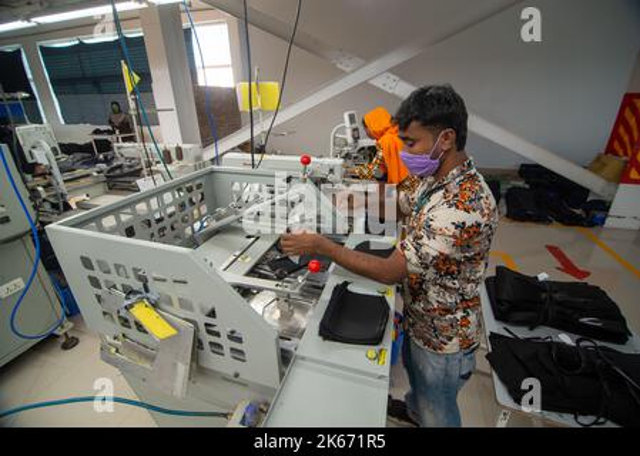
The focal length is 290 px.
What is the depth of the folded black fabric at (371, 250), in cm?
109.7
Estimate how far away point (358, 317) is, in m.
0.807
